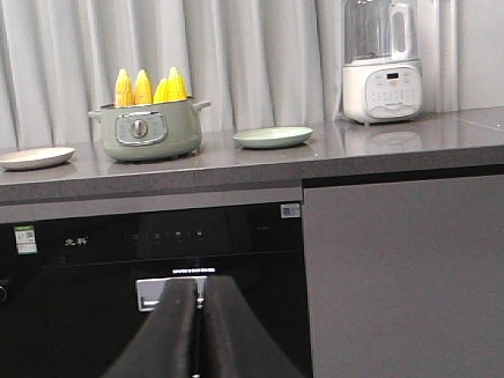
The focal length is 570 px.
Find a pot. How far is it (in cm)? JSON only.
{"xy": [150, 131], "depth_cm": 128.9}
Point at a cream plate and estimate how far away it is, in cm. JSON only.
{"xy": [37, 158], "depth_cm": 140.0}
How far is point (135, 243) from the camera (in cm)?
126.0
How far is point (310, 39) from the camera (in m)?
1.73
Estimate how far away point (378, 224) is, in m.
1.20
